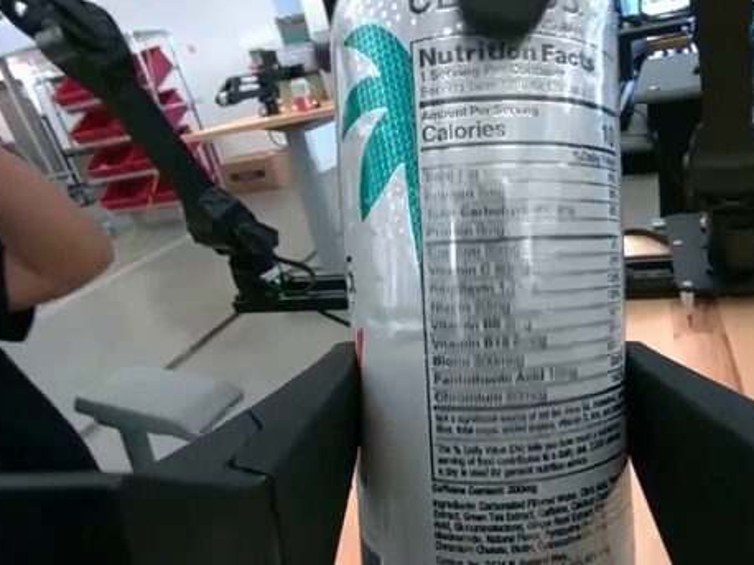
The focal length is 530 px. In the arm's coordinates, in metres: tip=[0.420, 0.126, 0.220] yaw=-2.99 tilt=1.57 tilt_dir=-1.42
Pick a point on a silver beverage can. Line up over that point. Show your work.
Silver beverage can: pixel (476, 119)
Going straight down, the gripper lands at: (496, 360)
Offset right in the picture ≈ 0.002 m
Offset up in the picture ≈ -0.010 m, after correcting for the viewing angle (in raw pixels, the point is above the landing spot)
Picture right, in the arm's axes = (cos(yaw), sin(yaw)) = (cos(-2.99), sin(-2.99)) = (-0.989, -0.151)
Picture up, in the arm's axes = (-sin(yaw), cos(yaw)) = (0.151, -0.989)
Move = offset right * picture right + offset up * picture up = 0.002 * (-0.989, -0.151) + (-0.010) * (0.151, -0.989) = (-0.003, 0.010) m
New position = tip + move = (0.420, 0.126) + (-0.003, 0.010) = (0.417, 0.136) m
Distance to move = sqrt((-0.003)^2 + 0.010^2) = 0.010 m
Lined up before the move (within 0.02 m)? 0.010 < 0.02, so yes
